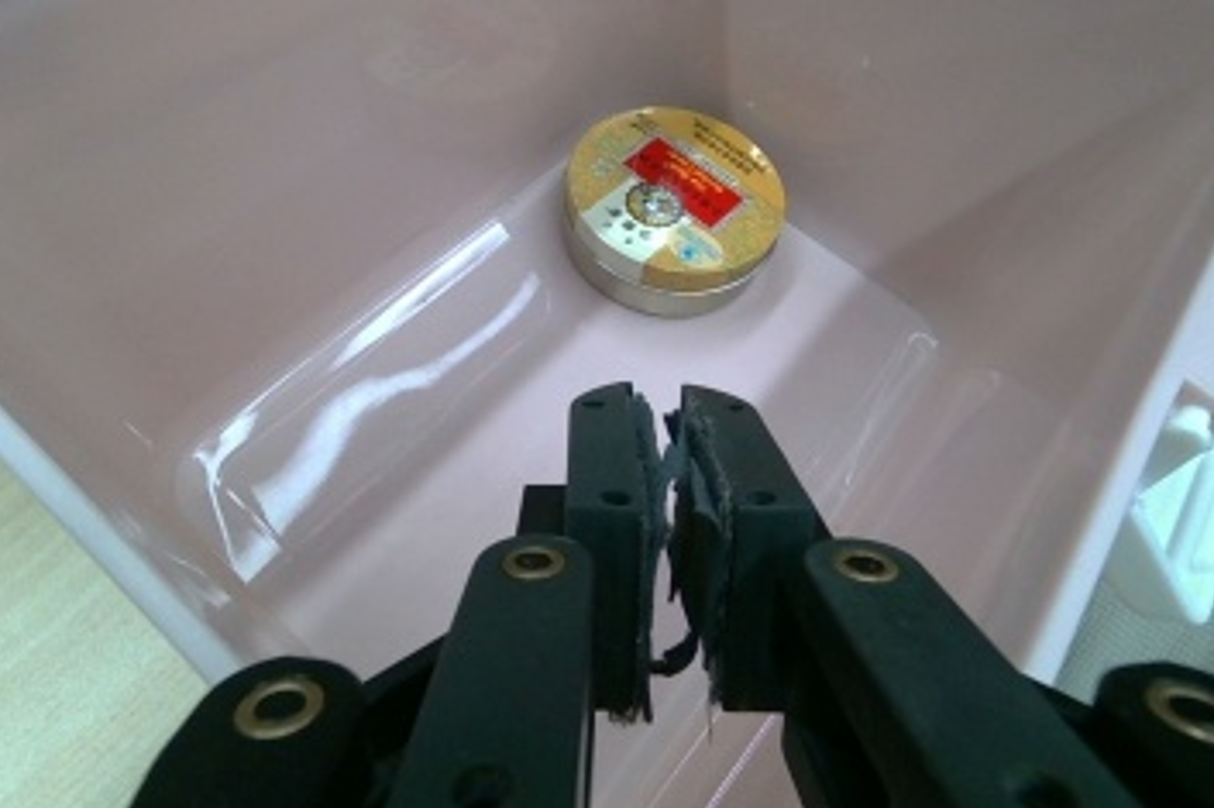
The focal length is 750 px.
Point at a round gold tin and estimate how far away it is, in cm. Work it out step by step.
Location: (672, 183)
Opposite edges: (565, 211), (782, 211)
Span in pixels = 782 - 565 = 217 px
Real span: about 6.8 cm
Distance = focal length * real span / span in pixels = 750 * 6.8 / 217 = 23.5 cm
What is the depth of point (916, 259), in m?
0.240
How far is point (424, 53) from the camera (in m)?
0.185
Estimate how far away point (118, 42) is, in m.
0.127
